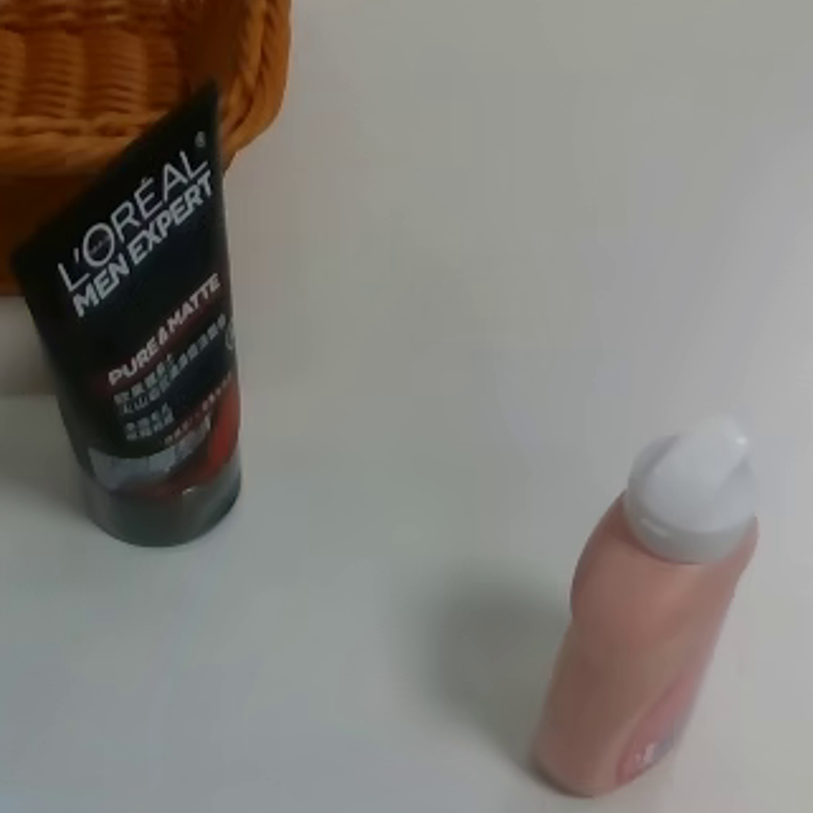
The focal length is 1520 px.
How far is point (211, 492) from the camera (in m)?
0.44
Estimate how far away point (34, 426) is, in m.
0.48
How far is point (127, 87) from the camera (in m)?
0.55
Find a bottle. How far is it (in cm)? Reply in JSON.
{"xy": [667, 555], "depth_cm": 33.1}
